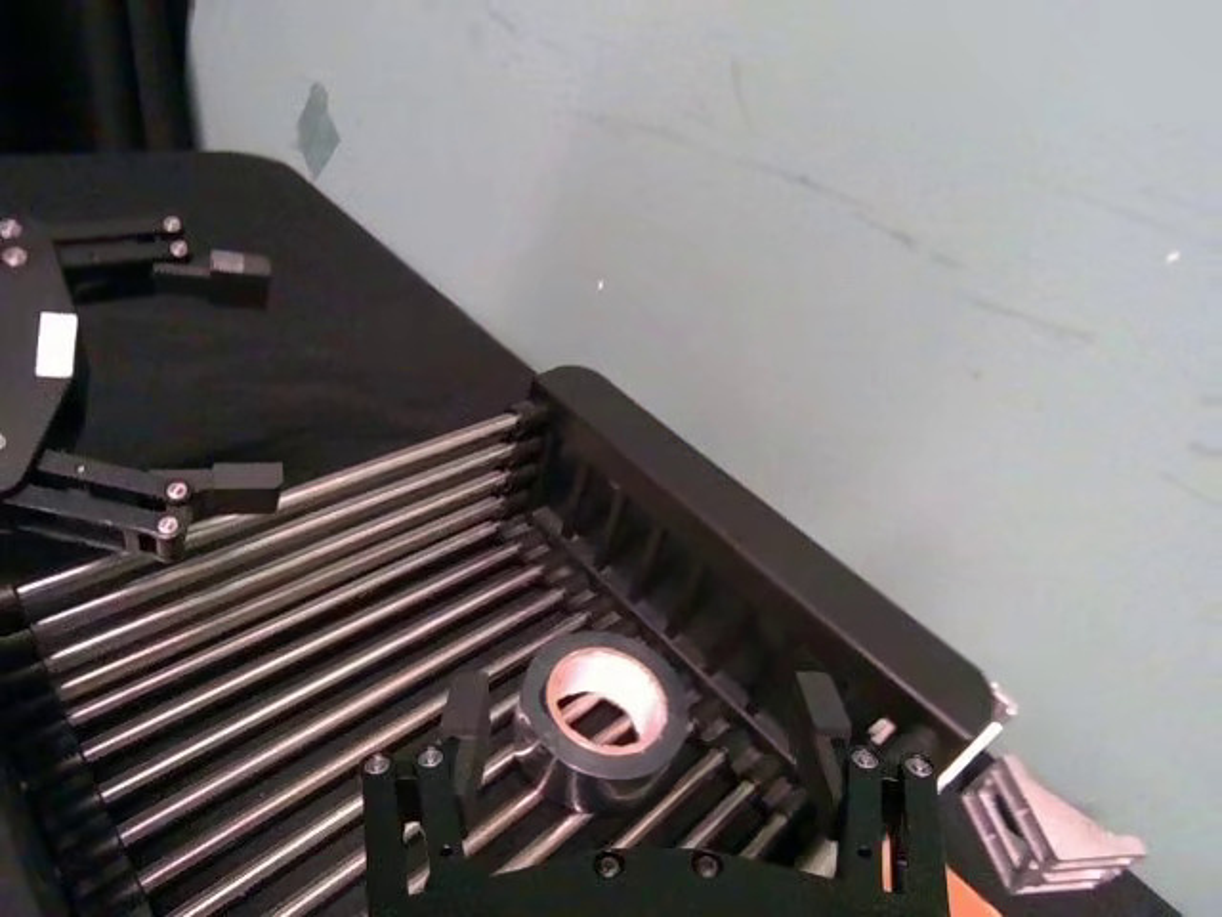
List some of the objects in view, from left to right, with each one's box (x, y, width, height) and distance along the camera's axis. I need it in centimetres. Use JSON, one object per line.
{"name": "black roller rack", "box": [0, 369, 1002, 548], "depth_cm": 24.9}
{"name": "silver metal bracket", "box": [962, 757, 184, 137], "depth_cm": 27.7}

